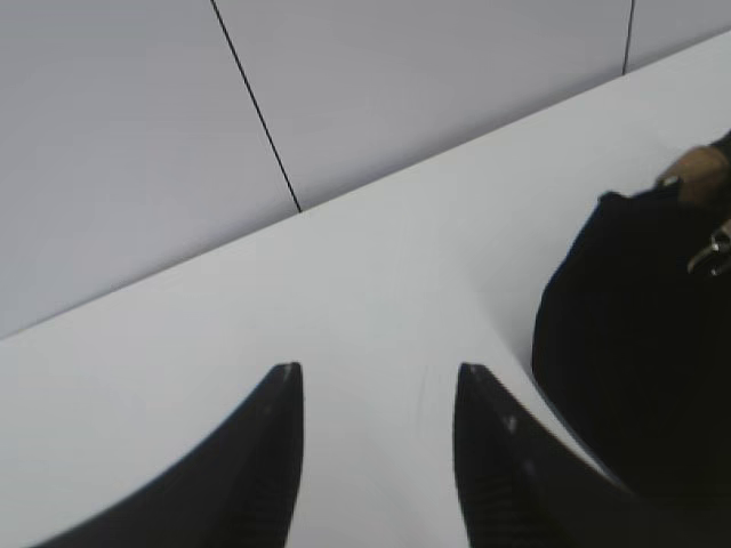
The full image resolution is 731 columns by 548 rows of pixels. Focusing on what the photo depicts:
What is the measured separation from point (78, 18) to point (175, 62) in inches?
2.69

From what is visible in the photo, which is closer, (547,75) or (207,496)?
(207,496)

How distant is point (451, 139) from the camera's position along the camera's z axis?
59.1 centimetres

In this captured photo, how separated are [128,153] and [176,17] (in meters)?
0.11

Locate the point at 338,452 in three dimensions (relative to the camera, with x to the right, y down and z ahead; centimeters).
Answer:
(-1.9, 12.6, 36.3)

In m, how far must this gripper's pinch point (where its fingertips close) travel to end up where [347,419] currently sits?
0.27

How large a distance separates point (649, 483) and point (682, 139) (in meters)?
0.34

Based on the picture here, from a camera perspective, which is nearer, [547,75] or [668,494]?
[668,494]

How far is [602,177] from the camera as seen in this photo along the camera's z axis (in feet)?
1.65

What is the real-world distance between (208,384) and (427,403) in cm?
16.5

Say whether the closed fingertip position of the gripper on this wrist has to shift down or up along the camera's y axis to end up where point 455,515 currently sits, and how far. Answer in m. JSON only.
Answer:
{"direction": "down", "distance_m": 0.115}

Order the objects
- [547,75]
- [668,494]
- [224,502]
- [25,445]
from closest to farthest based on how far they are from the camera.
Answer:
[224,502]
[668,494]
[25,445]
[547,75]

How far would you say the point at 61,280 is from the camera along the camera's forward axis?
49.4 centimetres

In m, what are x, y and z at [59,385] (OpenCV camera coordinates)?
(-0.245, 0.101, 0.448)

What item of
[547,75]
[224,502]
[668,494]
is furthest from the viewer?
[547,75]

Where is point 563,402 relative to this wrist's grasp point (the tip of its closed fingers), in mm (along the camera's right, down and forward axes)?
(117, 56, 225)

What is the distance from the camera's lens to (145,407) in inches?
16.41

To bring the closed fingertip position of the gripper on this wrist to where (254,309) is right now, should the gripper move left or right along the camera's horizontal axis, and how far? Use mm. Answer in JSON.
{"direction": "left", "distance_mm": 96}

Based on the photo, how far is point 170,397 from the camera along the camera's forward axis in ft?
1.37

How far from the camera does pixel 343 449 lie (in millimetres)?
363

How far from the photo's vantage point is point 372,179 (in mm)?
577

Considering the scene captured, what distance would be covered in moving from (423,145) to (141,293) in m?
0.31

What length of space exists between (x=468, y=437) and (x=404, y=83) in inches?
18.33

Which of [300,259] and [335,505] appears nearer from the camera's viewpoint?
[335,505]

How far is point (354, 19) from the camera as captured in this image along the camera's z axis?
466mm

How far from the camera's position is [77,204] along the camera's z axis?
1.509 ft

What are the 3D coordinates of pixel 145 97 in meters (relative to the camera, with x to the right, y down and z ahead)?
(-0.171, -0.123, 0.432)
